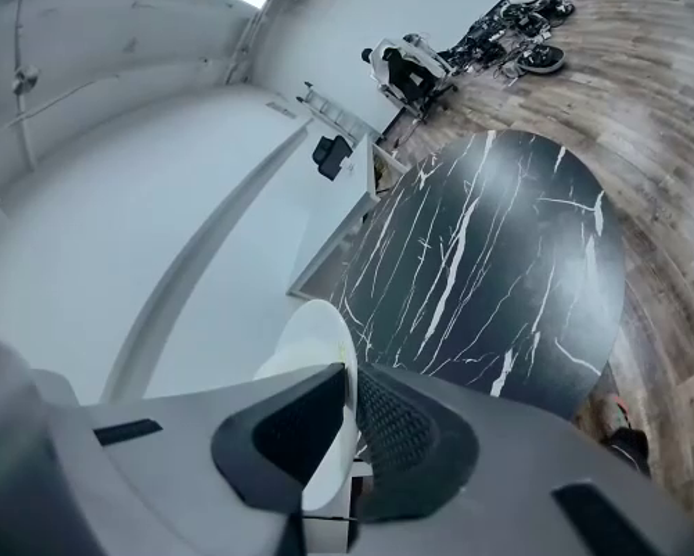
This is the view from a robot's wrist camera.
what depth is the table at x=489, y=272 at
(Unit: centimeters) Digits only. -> 27.9
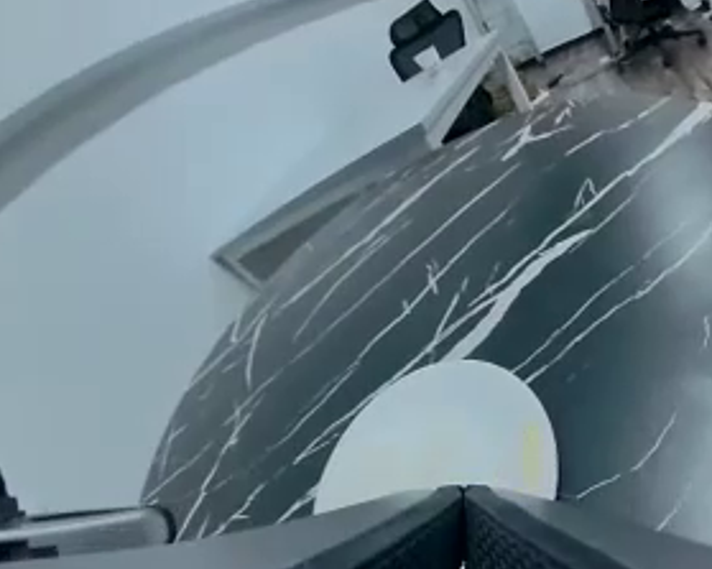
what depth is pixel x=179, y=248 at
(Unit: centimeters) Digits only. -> 136.4
